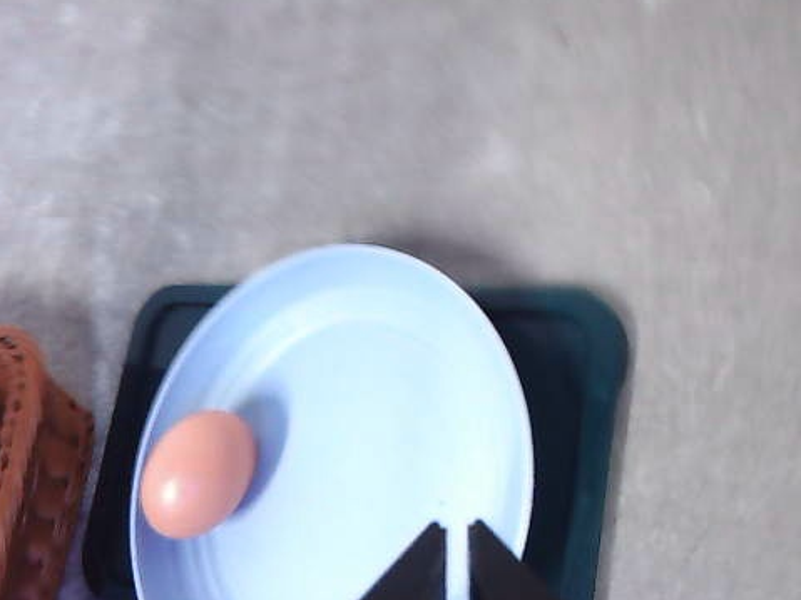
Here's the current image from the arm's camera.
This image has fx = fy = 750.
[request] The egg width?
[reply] ~5.7 centimetres.
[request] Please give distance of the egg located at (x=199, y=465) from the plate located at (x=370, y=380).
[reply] ~8.0 centimetres.
